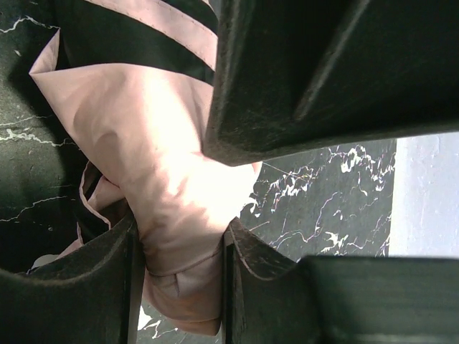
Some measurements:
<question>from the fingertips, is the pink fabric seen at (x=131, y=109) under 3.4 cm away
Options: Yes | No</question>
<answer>No</answer>
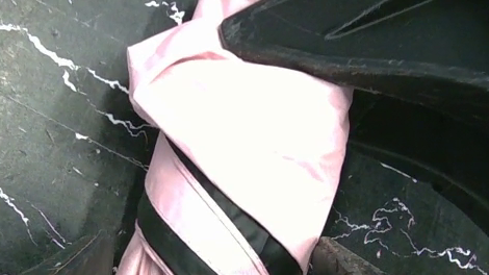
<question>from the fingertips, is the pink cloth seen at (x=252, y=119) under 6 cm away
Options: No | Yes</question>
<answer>Yes</answer>
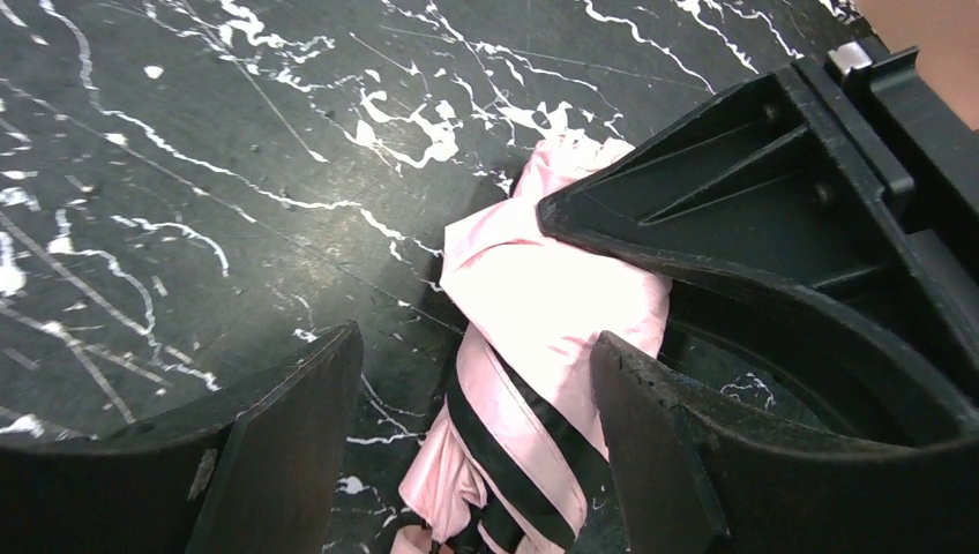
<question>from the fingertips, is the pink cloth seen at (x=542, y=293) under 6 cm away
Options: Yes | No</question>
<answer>Yes</answer>
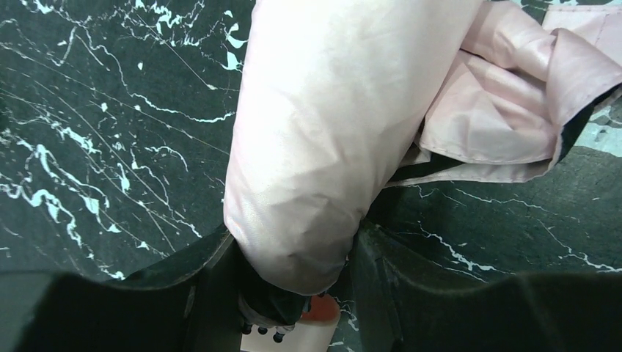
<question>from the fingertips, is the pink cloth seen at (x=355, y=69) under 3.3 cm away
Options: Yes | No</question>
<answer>No</answer>
